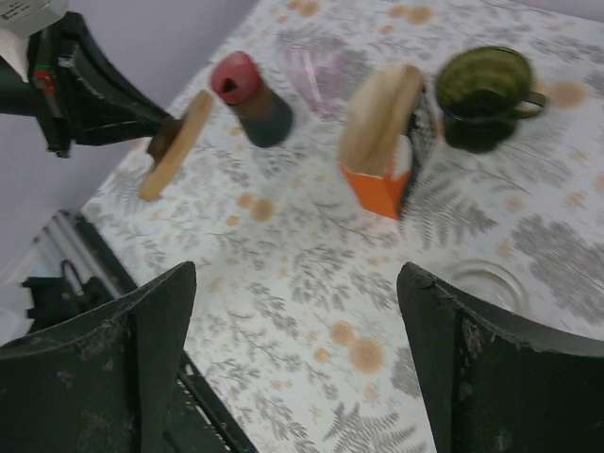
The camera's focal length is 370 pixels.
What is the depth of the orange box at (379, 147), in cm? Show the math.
Real size ≈ 15.4 cm
Edge pixels: (356, 195), (418, 70)
Size in the image = √((418 - 356)² + (195 - 70)²) = 140 px
Depth = focal length × real size / size in the image = 370 × 15.4 / 140 = 40.7 cm
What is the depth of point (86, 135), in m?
0.32
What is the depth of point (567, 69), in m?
0.47
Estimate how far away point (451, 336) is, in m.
0.10
